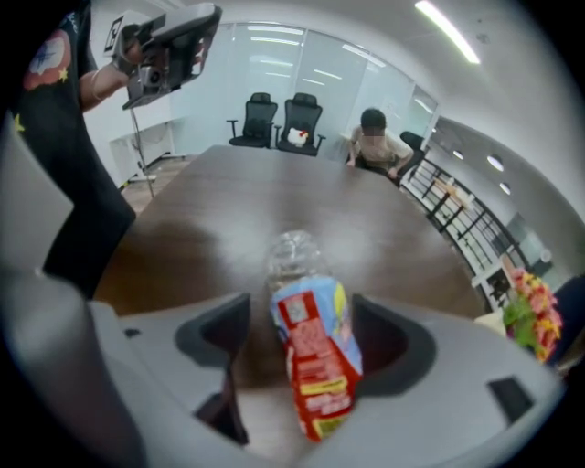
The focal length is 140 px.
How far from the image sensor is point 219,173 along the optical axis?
0.309 meters

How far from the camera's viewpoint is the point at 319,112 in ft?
5.084

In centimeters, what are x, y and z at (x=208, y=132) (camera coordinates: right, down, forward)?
(-157.7, -173.8, 188.6)

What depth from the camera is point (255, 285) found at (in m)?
0.151

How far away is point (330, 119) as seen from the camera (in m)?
2.011

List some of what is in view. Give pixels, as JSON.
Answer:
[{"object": "bottle", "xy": [311, 357]}]

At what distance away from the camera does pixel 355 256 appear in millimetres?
210

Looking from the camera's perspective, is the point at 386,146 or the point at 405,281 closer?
the point at 405,281

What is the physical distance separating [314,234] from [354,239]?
0.074 meters

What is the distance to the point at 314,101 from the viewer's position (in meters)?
1.412

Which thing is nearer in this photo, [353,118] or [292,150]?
[292,150]

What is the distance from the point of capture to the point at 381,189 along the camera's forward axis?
18.19 inches

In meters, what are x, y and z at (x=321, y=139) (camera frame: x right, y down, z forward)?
(0.313, -1.196, 1.615)

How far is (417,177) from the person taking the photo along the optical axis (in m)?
3.125

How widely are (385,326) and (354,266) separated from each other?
0.538 ft

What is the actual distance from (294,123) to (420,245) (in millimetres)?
2073

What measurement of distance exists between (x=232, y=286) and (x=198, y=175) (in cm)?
30.5

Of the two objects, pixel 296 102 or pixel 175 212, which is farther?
pixel 296 102
